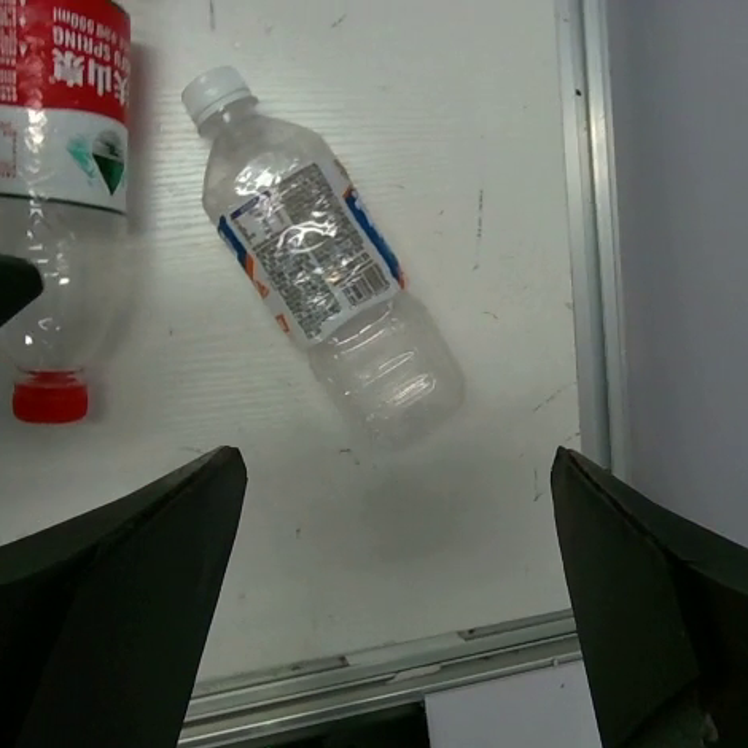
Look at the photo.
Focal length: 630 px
**If the white cap at pixel x=220, y=86 slid steadily rightward across the picture while the red cap at pixel x=53, y=397 stayed put, would their side-to-side gap shrink at first?
(a) no (b) yes**
a

**Suppose the picture is mirrored top-to-bottom. Is the white cap at pixel x=220, y=86 then to the right or left of the red cap at pixel x=53, y=397?
(a) right (b) left**
a

**After mirroring the image top-to-bottom, on which side of the gripper, left or right, would the red label at pixel x=38, y=54 sit?
(a) left (b) right**
a

**If you convert top-origin pixel y to y-up coordinates using y' = height - y, which has the larger y', the red cap at pixel x=53, y=397 or the white cap at pixel x=220, y=86?
(a) the red cap (b) the white cap**
b

**On which side of the red label at pixel x=38, y=54, right or left as the camera sees it, should a brace go so it doesn't tip when the gripper pulls it sideways?
(a) left (b) right**
b

